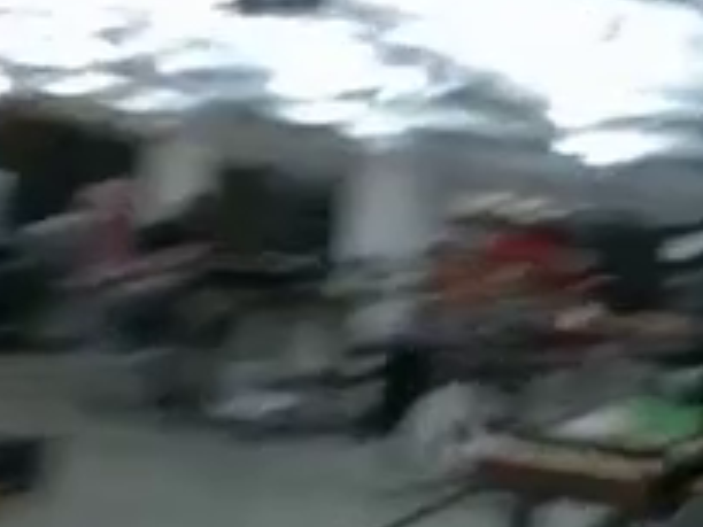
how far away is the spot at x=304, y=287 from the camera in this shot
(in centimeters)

494.1

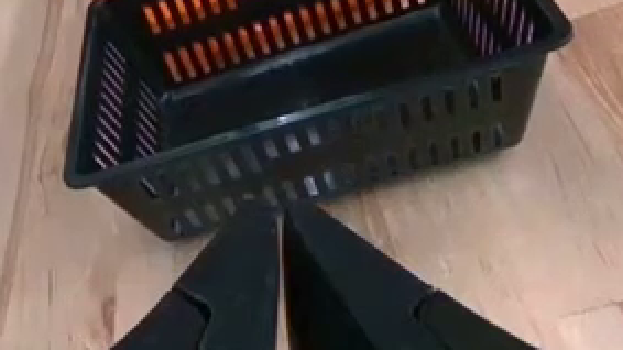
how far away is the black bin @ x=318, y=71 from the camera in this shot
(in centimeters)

30.1

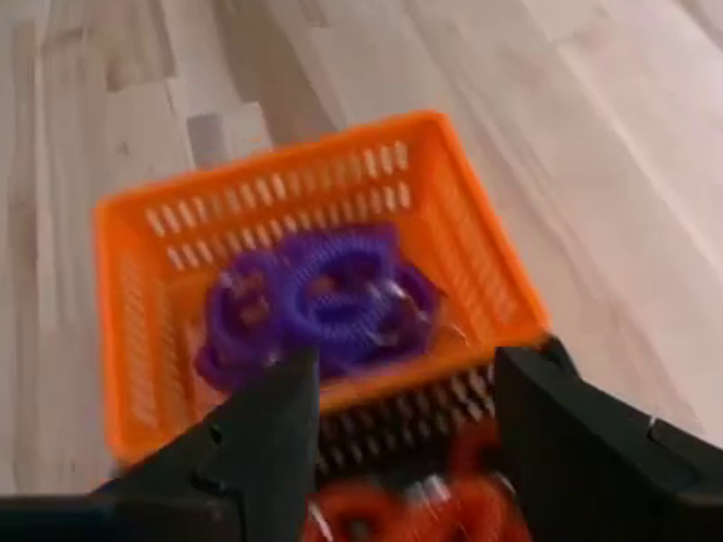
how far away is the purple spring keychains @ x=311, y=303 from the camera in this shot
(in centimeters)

24.0

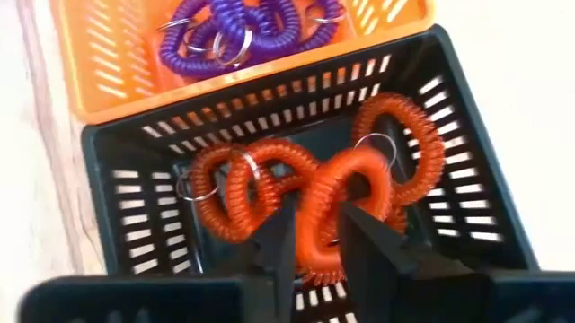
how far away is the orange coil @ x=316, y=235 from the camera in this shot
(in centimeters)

13.4

